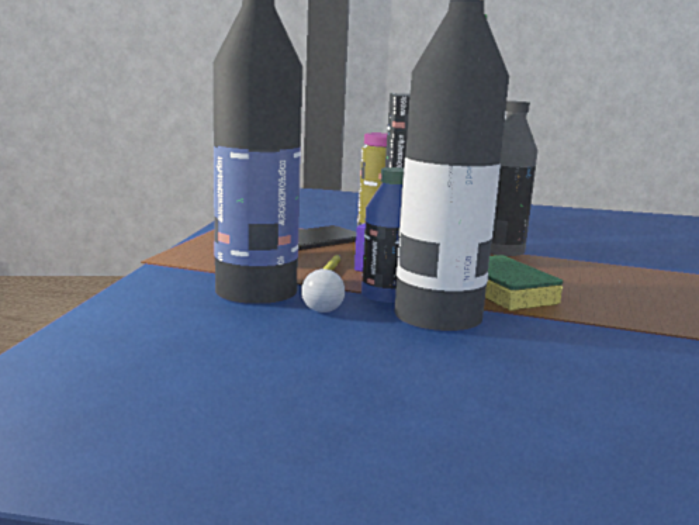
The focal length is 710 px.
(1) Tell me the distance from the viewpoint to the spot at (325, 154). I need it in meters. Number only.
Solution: 2.766
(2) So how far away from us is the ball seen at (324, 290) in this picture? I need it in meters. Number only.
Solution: 0.687
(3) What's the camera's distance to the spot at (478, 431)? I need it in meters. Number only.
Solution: 0.490
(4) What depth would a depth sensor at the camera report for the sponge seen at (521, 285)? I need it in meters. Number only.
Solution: 0.731
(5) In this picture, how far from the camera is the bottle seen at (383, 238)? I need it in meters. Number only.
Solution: 0.727
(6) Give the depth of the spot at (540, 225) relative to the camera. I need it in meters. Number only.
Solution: 1.163
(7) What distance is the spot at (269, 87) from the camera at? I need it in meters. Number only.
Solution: 0.665
